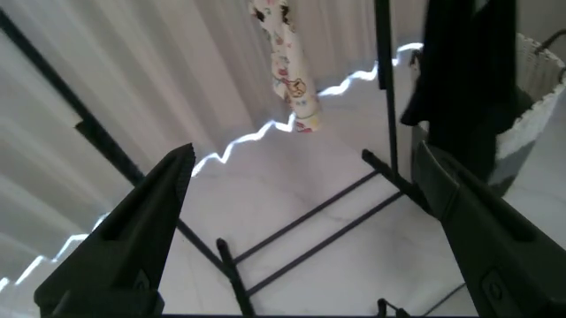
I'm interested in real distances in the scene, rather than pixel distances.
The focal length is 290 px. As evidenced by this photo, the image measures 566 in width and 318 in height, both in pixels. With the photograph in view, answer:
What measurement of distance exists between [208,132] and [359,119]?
74.5 centimetres

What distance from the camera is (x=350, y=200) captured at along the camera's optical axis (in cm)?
111.4

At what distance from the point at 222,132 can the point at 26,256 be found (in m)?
1.04

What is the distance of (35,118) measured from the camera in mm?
1041

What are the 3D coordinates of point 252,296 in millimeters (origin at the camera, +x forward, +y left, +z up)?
(962, 94, -454)

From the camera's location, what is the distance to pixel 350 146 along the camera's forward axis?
1.31m

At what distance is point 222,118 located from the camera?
141.6 centimetres

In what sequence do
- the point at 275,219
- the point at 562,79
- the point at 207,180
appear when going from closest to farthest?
the point at 562,79 < the point at 275,219 < the point at 207,180

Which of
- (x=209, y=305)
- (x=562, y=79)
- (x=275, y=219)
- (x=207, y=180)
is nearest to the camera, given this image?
(x=562, y=79)

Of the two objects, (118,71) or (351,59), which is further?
(351,59)

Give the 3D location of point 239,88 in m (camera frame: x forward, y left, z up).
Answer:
(1.367, 0.196, 0.345)

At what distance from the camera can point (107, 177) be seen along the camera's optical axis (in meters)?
1.30

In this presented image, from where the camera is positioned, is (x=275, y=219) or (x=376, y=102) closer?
(x=275, y=219)

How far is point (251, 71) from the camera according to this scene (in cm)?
134.9

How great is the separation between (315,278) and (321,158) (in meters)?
0.54

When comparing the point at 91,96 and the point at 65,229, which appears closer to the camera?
the point at 91,96

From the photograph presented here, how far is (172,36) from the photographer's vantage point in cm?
110.1

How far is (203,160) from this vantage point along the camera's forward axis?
149.9cm

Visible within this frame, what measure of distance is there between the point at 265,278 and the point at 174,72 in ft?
2.89

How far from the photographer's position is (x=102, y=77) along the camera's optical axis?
3.495 feet

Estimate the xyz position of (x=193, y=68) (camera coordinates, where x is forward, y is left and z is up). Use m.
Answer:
(1.205, 0.367, 0.391)

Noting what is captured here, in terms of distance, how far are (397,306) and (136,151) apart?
3.895 ft

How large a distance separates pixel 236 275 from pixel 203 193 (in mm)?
466
